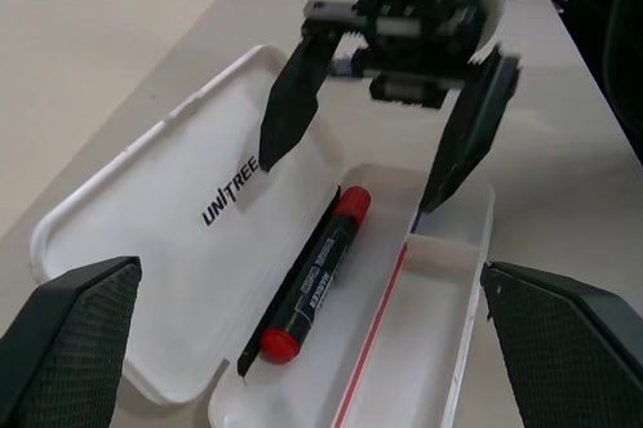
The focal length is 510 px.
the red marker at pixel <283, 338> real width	16 mm.
